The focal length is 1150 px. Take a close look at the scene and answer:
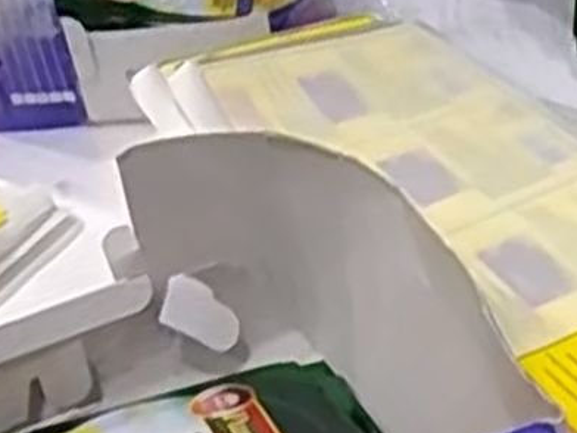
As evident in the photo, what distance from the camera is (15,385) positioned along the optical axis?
18.24 inches

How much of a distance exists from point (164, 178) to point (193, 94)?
159 millimetres

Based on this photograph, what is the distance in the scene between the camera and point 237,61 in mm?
628

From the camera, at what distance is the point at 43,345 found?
0.459m

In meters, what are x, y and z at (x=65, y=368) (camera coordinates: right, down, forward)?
(-0.090, 0.062, 0.473)

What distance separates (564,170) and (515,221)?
4.4cm

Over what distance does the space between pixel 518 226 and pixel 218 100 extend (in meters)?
0.181

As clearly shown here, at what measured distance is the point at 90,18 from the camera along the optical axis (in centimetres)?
66.6

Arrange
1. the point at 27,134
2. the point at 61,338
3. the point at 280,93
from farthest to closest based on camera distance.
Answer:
the point at 27,134 > the point at 280,93 > the point at 61,338

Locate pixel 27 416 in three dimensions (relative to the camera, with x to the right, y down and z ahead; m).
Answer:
(-0.105, 0.081, 0.473)

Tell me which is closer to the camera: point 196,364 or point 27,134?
point 196,364

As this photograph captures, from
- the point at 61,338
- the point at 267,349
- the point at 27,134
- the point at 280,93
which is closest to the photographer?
the point at 61,338

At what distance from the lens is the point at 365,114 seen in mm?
599

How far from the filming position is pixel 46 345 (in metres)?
0.460

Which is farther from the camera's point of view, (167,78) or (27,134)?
(27,134)

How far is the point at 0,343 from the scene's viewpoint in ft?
1.477

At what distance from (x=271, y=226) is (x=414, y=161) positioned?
10.1cm

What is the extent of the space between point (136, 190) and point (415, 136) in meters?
0.168

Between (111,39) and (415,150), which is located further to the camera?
(111,39)

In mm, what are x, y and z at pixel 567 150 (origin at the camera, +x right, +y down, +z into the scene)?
(135, -32, 551)

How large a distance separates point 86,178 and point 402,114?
0.561 feet

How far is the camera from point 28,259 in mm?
576

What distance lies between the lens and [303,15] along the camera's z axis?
68.4cm
